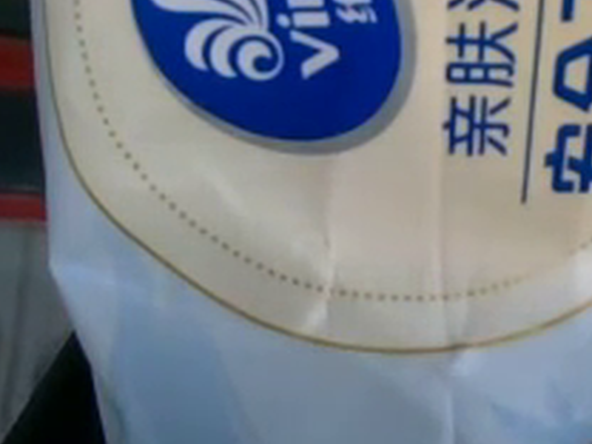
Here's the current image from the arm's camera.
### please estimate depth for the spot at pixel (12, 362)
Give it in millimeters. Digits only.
1140

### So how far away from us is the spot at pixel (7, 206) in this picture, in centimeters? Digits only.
106.8

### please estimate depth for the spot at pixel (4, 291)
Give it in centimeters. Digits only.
113.7

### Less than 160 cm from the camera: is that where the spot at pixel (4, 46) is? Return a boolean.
true

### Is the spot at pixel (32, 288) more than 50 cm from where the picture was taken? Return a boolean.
true

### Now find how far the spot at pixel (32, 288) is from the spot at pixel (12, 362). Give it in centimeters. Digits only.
9.2

